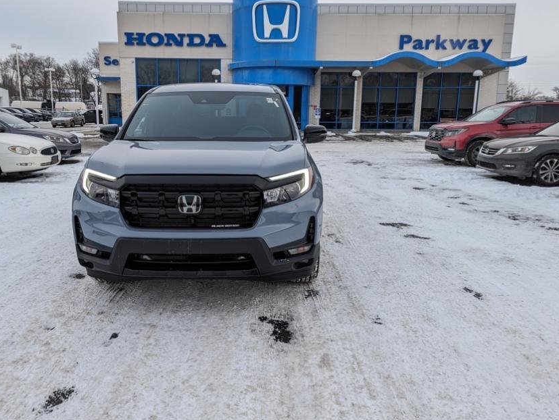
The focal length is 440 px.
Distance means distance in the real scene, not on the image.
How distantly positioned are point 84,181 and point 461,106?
31844mm

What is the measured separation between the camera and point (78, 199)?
11.0ft

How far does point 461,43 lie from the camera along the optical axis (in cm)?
2943

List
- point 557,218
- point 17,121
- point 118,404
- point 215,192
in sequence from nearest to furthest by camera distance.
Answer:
point 118,404 → point 215,192 → point 557,218 → point 17,121

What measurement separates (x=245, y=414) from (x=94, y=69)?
28.2m

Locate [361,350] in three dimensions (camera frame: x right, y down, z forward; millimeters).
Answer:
(551, 942, 2989)

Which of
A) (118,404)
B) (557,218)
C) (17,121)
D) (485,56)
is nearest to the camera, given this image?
(118,404)

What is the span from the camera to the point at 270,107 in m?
4.73

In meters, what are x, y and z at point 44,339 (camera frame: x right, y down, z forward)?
(-1.63, 0.90, 2.95)

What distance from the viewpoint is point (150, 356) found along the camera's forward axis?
2819 millimetres

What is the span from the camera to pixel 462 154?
12.2 m

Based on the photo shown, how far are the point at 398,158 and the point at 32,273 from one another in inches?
486

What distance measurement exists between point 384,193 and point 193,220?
19.5 ft

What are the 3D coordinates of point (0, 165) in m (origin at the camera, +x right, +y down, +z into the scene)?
(-5.93, -0.94, 8.92)

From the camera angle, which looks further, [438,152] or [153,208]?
[438,152]

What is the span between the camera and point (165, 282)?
397 centimetres

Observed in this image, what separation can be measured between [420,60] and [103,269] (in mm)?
27285

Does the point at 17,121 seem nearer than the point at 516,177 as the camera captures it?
No

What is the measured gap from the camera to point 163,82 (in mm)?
28647

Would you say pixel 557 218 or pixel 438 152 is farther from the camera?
pixel 438 152

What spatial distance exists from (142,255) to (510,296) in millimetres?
3105

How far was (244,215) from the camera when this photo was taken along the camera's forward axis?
3.14 meters

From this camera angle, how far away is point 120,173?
314 cm
